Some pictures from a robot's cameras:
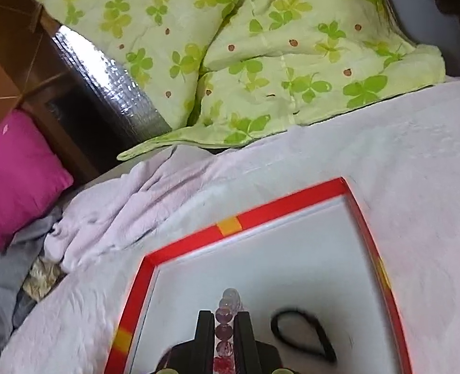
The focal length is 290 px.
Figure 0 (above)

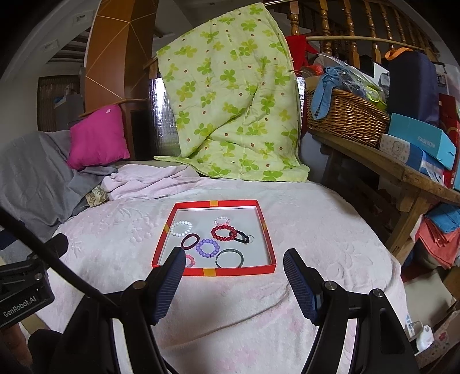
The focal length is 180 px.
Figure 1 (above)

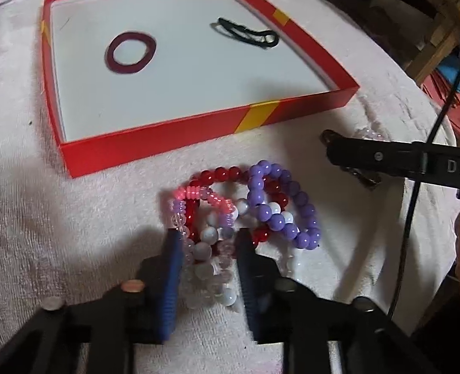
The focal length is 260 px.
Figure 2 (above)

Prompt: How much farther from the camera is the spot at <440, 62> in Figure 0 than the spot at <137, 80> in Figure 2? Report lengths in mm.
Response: 239 millimetres

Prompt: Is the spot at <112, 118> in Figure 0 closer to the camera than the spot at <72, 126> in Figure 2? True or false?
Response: false

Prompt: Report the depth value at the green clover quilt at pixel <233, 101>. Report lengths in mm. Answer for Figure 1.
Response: 878 millimetres

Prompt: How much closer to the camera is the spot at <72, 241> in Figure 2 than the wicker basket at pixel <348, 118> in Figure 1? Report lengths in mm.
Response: 458 millimetres

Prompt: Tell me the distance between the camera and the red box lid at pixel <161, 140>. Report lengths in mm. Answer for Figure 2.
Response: 144 millimetres

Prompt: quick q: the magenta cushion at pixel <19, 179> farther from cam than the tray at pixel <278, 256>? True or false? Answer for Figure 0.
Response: true

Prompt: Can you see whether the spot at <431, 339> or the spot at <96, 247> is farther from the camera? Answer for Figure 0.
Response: the spot at <96, 247>

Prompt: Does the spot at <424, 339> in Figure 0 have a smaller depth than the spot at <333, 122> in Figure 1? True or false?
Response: true

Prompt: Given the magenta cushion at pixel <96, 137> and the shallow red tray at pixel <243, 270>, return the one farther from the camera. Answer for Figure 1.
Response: the magenta cushion

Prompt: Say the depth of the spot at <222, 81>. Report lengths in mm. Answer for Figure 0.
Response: 738 millimetres

